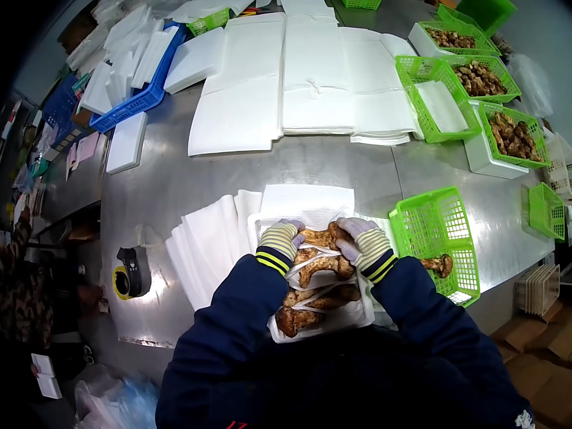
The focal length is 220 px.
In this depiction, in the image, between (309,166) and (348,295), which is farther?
(309,166)

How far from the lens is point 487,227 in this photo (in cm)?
52.6

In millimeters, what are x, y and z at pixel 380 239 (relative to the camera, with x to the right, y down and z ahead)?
(172, 46, 375)

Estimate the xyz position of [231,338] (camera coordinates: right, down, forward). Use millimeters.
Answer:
(-89, 185, 288)

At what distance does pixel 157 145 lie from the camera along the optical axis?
26.06 inches

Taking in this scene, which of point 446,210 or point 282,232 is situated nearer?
point 282,232

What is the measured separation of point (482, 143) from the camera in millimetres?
531

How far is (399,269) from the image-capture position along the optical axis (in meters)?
0.34

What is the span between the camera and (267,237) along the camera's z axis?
1.292ft

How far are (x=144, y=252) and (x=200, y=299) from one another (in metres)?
0.26

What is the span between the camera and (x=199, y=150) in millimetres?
618

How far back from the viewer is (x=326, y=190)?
482 millimetres

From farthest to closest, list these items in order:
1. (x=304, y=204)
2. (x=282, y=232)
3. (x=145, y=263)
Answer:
(x=145, y=263) → (x=304, y=204) → (x=282, y=232)

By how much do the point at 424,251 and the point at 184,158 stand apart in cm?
78.3

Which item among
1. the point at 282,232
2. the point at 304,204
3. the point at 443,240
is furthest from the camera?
the point at 443,240

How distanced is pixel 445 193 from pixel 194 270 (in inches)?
27.61

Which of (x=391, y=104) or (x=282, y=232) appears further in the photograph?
(x=391, y=104)

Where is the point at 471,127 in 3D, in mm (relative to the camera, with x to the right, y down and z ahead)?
(604, -314, 496)

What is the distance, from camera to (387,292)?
0.33m

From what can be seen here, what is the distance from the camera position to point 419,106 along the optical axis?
540 mm

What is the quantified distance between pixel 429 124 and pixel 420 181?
0.19 metres

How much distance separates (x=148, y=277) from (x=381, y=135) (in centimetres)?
84.5

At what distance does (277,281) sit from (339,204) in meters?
0.21
